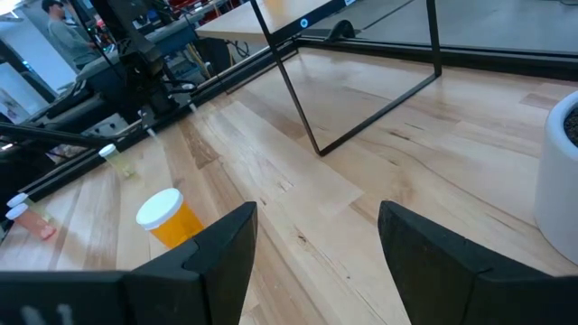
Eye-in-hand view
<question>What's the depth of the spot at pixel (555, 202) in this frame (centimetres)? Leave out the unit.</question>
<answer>16.4</answer>
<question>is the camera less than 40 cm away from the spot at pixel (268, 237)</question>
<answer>yes</answer>
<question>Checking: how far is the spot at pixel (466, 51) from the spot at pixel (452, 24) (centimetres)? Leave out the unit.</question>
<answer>263.5</answer>
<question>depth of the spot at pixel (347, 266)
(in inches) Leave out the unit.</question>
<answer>8.9</answer>
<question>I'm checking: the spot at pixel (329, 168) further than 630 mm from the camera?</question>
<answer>no</answer>
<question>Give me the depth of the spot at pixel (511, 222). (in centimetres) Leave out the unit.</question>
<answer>20.2</answer>
